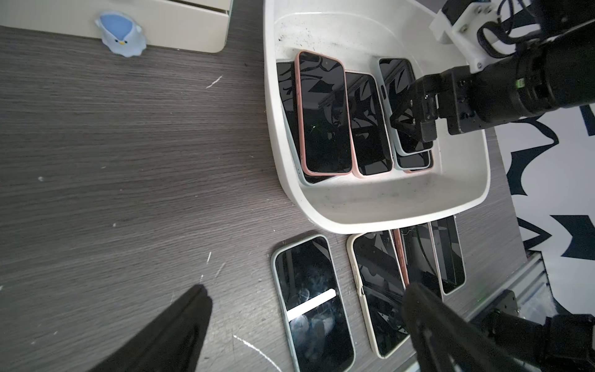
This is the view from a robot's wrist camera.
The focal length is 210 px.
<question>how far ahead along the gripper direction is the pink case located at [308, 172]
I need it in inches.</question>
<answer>Around 6.3in forward.</answer>
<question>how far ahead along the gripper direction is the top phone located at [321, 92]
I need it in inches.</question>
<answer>Around 8.8in forward.</answer>
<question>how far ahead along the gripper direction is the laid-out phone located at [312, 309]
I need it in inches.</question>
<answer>Around 3.4in forward.</answer>
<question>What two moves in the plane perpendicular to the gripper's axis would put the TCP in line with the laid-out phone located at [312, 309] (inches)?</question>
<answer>It's 0.5in to the right and 5.6in down.</answer>
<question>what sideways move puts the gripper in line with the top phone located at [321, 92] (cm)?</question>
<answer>Just about 2.4cm to the right.</answer>
